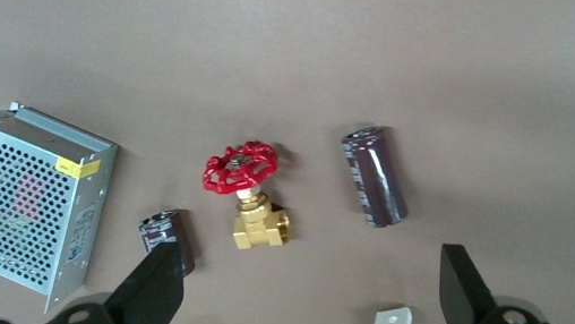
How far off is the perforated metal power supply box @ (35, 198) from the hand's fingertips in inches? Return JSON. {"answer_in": 10.0}
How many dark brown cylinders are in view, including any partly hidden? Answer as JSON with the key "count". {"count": 2}
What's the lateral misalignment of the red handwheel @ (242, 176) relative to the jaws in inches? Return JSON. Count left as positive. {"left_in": 2.0}
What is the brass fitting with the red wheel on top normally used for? Controlling fluid flow in a pipe
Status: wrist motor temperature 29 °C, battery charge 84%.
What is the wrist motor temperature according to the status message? 29 °C
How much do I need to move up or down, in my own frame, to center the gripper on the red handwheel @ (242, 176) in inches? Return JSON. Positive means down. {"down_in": -0.2}
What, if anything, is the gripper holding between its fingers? The gripper isn't holding anything between its fingers.
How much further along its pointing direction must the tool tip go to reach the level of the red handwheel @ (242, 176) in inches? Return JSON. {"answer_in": 4.5}
